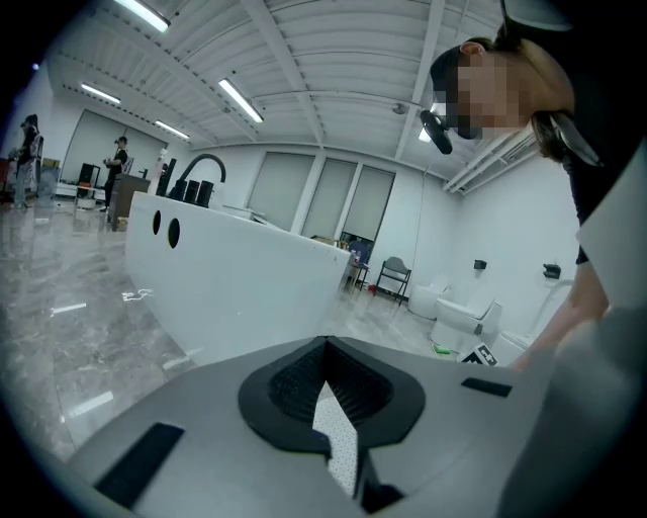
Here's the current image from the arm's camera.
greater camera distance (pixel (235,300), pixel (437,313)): Pixel (437,313).
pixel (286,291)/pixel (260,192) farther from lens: Pixel (260,192).
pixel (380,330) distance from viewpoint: 1308 millimeters.
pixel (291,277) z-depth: 300 millimeters.
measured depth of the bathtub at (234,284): 343 millimeters.
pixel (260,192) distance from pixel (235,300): 4167 millimeters.
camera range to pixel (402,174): 2913 millimeters.
